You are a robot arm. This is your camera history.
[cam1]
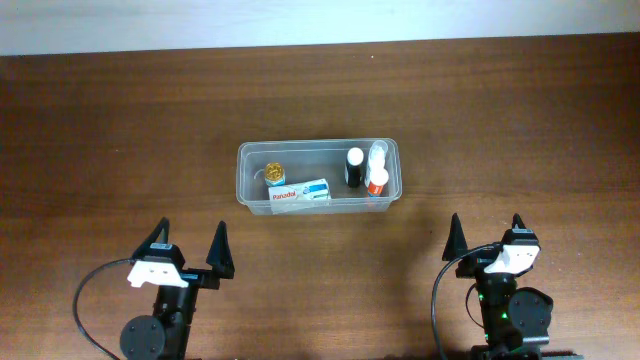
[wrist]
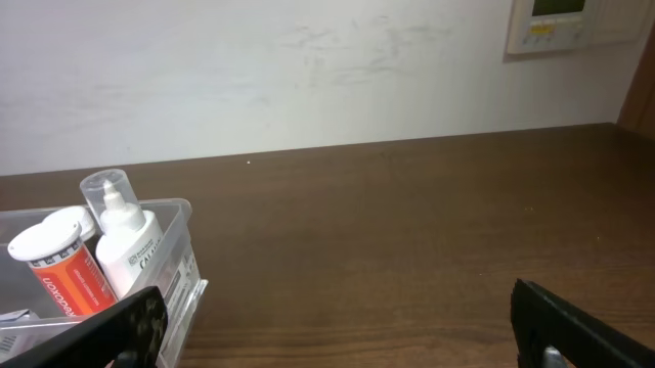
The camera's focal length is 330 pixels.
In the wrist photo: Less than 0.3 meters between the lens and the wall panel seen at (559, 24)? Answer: No.
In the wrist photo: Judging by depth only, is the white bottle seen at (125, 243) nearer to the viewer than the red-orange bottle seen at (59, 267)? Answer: No.
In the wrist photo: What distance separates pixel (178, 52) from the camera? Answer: 0.540 meters, roughly.
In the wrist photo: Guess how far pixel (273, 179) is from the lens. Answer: Somewhere near 0.526 meters.
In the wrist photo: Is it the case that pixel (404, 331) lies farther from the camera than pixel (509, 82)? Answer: No.
